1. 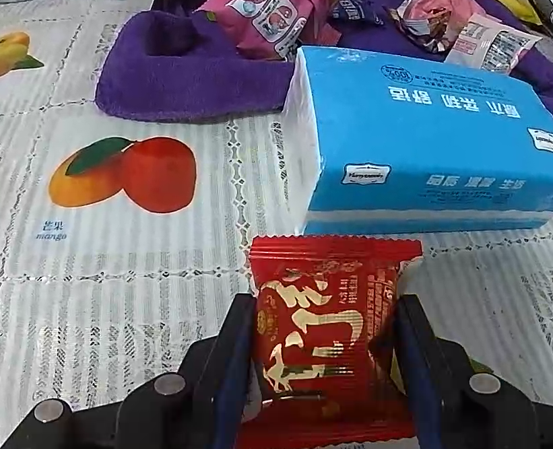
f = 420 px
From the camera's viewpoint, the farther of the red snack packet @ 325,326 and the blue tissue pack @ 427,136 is the blue tissue pack.
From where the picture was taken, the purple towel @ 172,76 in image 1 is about 21.2 centimeters away.
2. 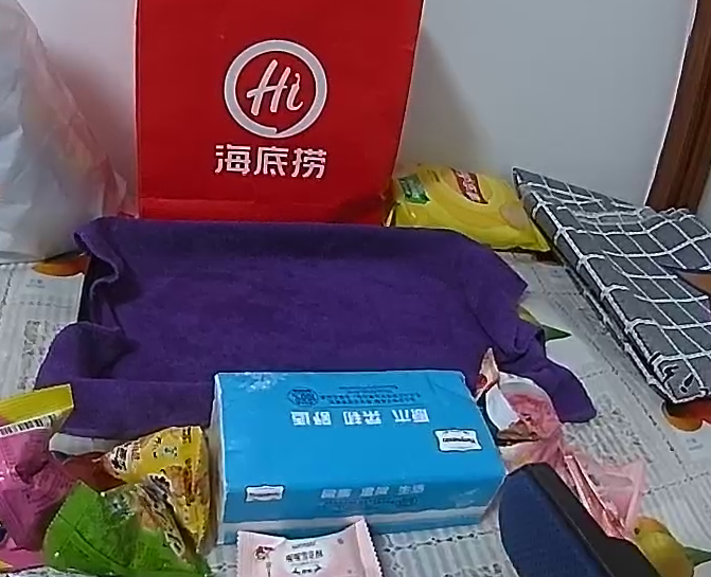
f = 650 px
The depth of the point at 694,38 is 72.5 centimeters.
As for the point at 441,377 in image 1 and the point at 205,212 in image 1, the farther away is the point at 205,212 in image 1.
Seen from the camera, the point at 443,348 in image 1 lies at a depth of 8.8 centimeters.
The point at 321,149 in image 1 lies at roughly 15.9 centimeters from the camera.
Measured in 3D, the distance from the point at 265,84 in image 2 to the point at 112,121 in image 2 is 19.5 centimeters.
